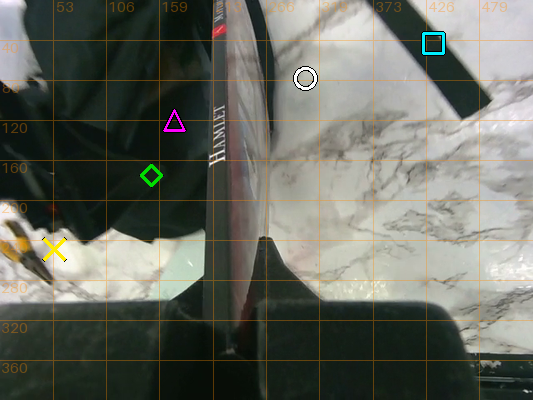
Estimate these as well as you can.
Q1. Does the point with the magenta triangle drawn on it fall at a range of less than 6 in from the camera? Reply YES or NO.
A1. NO.

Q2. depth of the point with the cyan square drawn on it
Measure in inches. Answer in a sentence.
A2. Looking through the camera, the point with the cyan square drawn on it is about 10.6 in away.

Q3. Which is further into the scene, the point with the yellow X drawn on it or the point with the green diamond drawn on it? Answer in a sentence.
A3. Of the point with the yellow X drawn on it and the point with the green diamond drawn on it, the one with the larger depth is the point with the yellow X drawn on it.

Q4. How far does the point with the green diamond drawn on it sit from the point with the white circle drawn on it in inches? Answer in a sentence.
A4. The segment joining the point with the white circle drawn on it and the point with the green diamond drawn on it has a length of 6.9 in.

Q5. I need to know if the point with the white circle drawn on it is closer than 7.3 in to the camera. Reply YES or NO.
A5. NO.

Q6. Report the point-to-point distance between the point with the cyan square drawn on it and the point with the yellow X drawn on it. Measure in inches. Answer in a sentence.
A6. Between the point with the cyan square drawn on it and the point with the yellow X drawn on it, the distance is 23.8 in.

